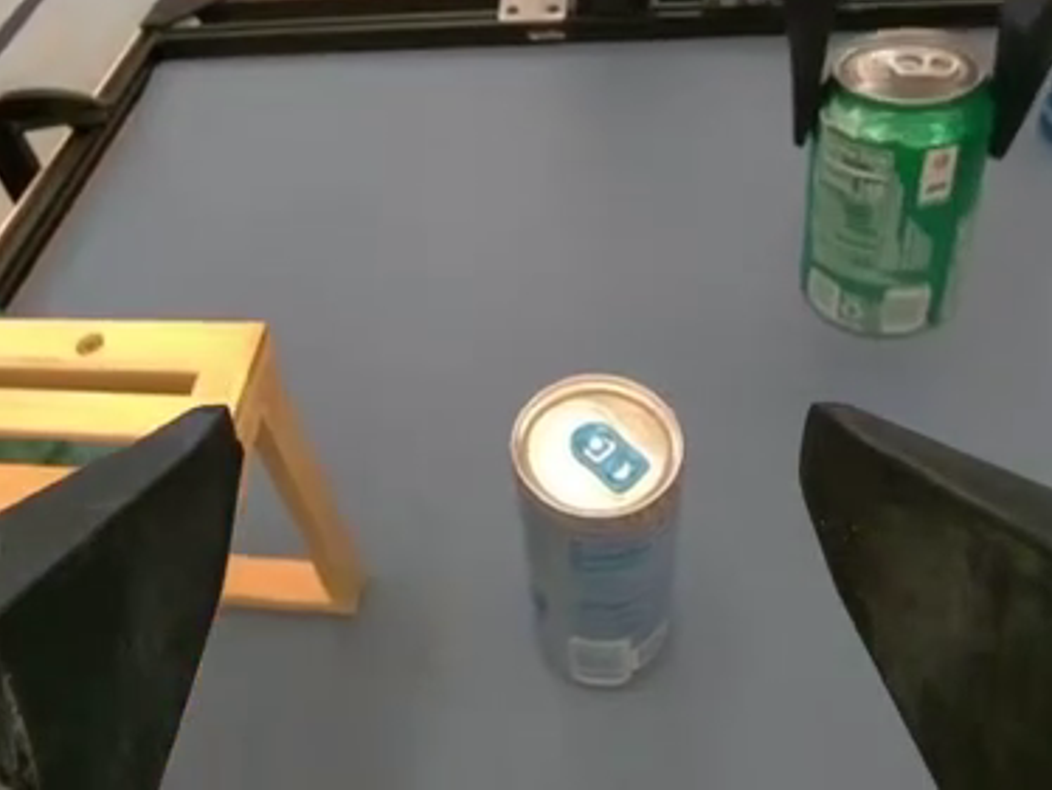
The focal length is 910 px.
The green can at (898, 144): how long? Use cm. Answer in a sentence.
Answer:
The actual length of the green can at (898, 144) is close to 13.3 centimetres.
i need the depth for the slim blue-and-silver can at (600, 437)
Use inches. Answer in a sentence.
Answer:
Along the camera's viewing axis, the slim blue-and-silver can at (600, 437) is 11.2 inches out.
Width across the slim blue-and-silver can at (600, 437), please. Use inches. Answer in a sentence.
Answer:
The width across the slim blue-and-silver can at (600, 437) works out to 1.9 inches.
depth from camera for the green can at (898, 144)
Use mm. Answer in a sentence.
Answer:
From the lens, the green can at (898, 144) is about 343 millimetres away.
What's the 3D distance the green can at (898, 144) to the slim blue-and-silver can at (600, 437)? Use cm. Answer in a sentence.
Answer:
A string stretched from the green can at (898, 144) to the slim blue-and-silver can at (600, 437) would measure 17.0 centimetres.
